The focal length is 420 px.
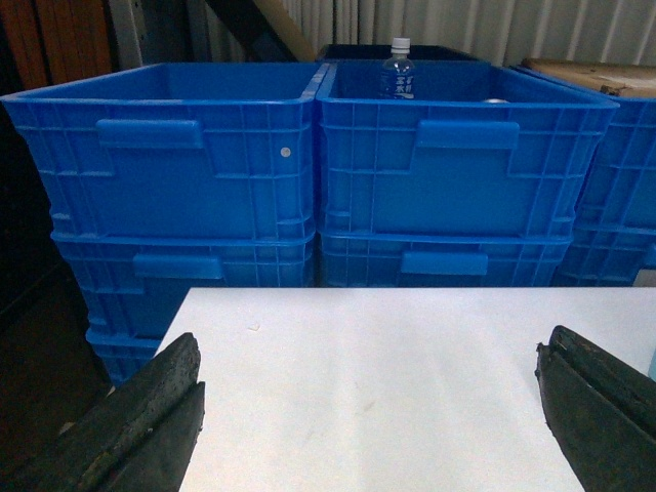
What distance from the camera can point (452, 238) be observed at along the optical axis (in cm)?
49.9

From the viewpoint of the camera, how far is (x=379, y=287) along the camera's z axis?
537 millimetres

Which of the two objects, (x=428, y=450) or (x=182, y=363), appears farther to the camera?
(x=428, y=450)

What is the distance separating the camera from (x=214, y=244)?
475 mm

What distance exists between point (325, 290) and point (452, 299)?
0.15 m

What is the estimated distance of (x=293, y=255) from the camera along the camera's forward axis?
49.2 cm

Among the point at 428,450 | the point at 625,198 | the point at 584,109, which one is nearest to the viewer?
the point at 428,450

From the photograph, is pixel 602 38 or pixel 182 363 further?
pixel 602 38

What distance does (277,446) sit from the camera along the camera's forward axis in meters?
0.32

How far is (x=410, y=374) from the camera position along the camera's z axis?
1.264 feet

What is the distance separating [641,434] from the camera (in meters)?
0.07

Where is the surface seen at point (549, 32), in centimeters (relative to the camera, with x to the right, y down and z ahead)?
(93.2, -97.1, 178.4)

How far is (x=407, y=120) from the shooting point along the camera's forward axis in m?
0.43

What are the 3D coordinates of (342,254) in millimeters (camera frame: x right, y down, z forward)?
(10, -1, 518)

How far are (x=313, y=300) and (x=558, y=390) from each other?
15.45 inches

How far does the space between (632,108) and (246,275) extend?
480mm

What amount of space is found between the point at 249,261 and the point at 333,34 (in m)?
1.54

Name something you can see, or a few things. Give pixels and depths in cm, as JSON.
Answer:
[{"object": "white table", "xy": [390, 370], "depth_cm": 38.9}]
